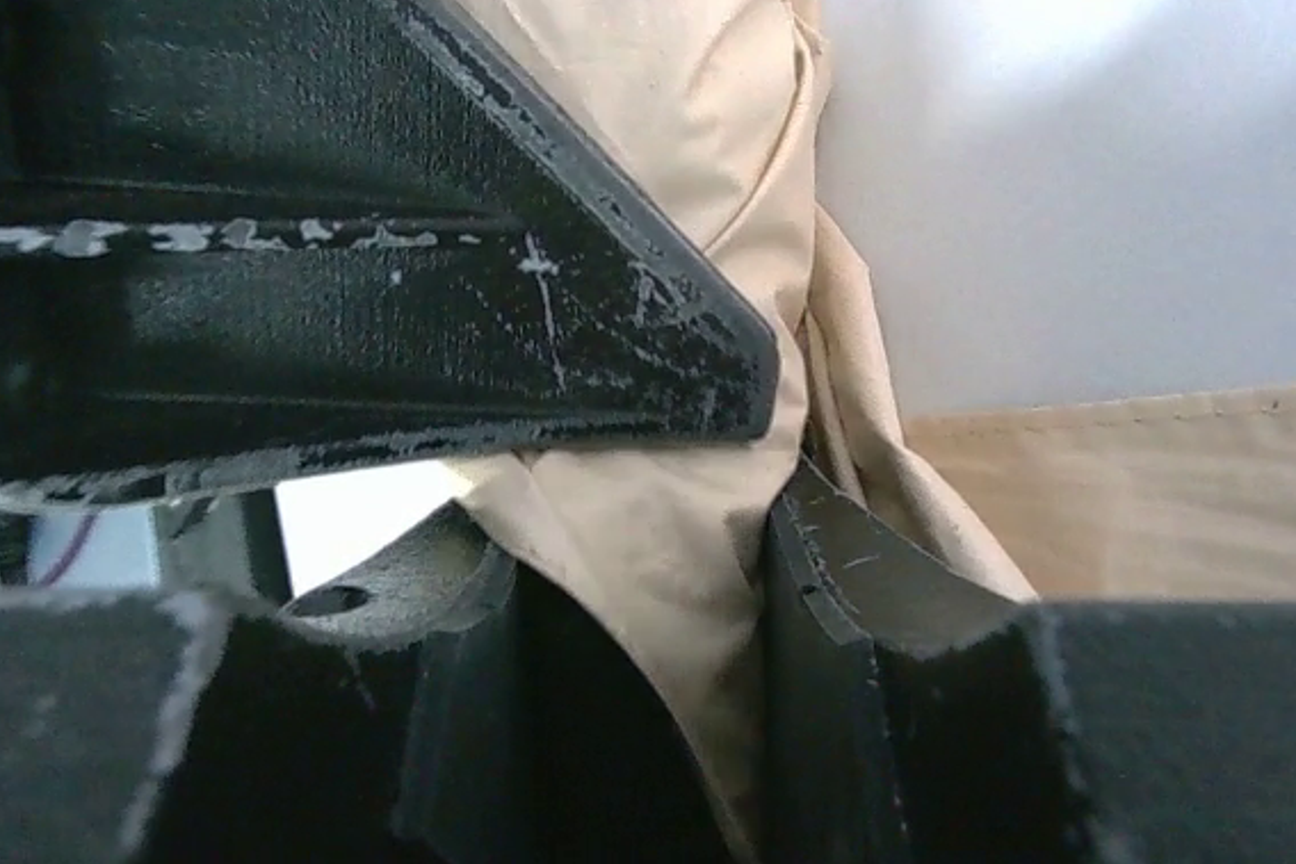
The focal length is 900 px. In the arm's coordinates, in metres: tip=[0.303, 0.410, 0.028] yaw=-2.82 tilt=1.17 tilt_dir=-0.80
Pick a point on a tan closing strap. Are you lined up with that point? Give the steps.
Tan closing strap: pixel (1246, 493)
Going straight down, the gripper lands at: (732, 426)
Offset right in the picture ≈ 0.081 m
Offset up in the picture ≈ -0.007 m
Picture right, in the arm's axes = (cos(yaw), sin(yaw)) = (cos(-2.82), sin(-2.82)) = (-0.949, -0.316)
Picture up, in the arm's axes = (-sin(yaw), cos(yaw)) = (0.316, -0.949)
Move = offset right × picture right + offset up × picture up = 0.081 × (-0.949, -0.316) + (-0.007) × (0.316, -0.949) = (-0.079, -0.019) m
Goal = tip + move = (0.303, 0.410) + (-0.079, -0.019) = (0.224, 0.391) m
Length of the move = √((-0.079)² + (-0.019)²) = 0.081 m
Lined up (within 0.02 m)? 0.081 ≥ 0.02, so no
